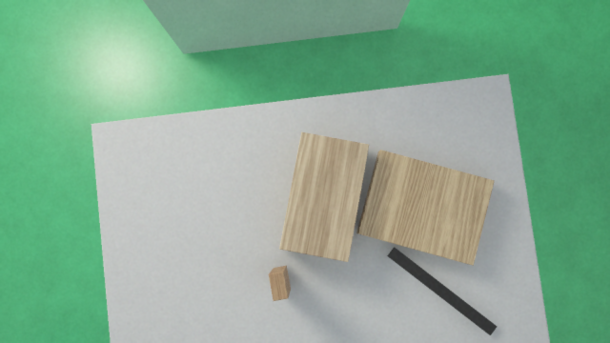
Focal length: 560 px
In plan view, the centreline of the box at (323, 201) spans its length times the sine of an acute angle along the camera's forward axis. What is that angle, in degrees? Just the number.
79

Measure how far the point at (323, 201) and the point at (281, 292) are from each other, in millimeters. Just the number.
136

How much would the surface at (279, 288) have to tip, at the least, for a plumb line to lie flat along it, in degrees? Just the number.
89

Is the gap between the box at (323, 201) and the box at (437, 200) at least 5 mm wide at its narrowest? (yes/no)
Yes.

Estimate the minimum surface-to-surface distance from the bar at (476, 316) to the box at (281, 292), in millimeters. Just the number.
146

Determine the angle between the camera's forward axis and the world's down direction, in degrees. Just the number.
5

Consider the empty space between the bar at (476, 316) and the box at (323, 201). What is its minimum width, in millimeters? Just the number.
58

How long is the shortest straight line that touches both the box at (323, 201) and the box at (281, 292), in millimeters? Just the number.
24

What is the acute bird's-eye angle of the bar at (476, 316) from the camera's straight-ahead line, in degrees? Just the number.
47

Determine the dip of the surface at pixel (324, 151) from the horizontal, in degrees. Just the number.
0

